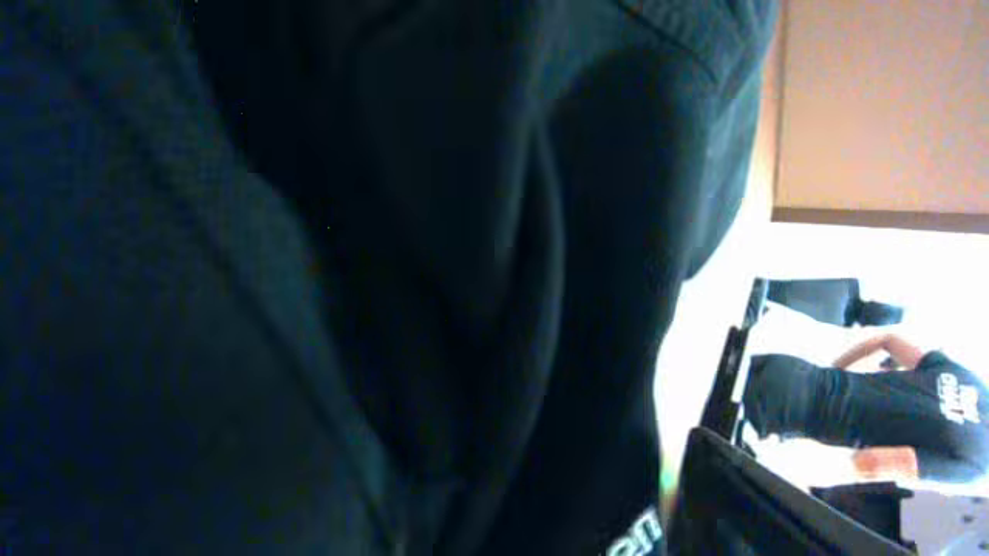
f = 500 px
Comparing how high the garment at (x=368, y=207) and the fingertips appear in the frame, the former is higher.
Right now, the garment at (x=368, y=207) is 5.1 cm from the gripper tips.
